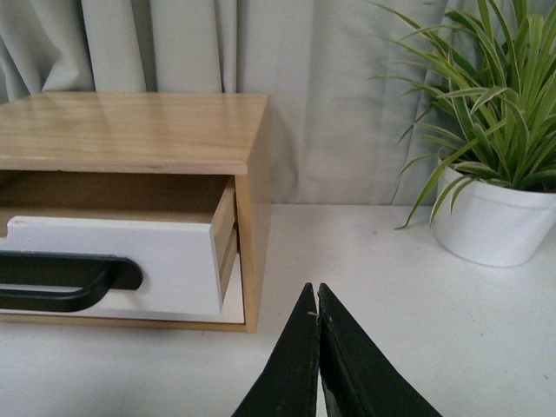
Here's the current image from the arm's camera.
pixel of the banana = not in this picture
